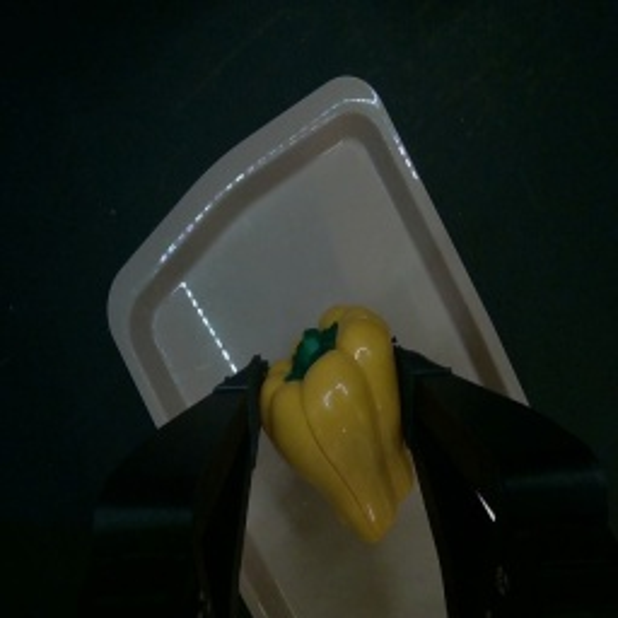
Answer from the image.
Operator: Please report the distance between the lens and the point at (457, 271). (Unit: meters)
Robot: 0.174 m
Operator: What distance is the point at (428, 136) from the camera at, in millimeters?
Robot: 184 mm
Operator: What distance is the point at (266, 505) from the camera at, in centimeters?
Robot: 18.5 cm
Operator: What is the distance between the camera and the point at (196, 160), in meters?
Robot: 0.185 m
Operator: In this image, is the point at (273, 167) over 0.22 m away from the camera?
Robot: No
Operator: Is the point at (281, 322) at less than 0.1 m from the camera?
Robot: No
